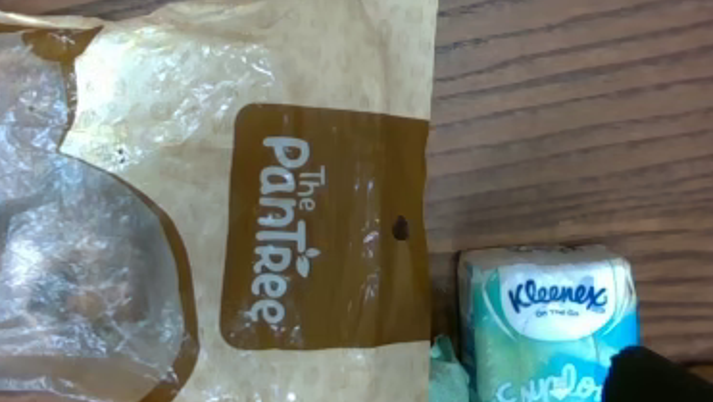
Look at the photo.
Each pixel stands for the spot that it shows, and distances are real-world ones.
What's the as-the-crow-flies distance from pixel [221, 14] to pixel [54, 58]? Round it.
roughly 2 inches

Need depth of pixel [402, 229] from the camera. Round it.
roughly 8 inches

Quick one: depth of pixel [41, 108]? Round it.
roughly 6 inches

Depth estimate for pixel [379, 189], please. Round it.
roughly 7 inches

Calculate the distance from pixel [379, 189] to pixel [41, 108]. Round it.
roughly 4 inches

Say the depth of pixel [619, 360]. Round it.
roughly 4 inches

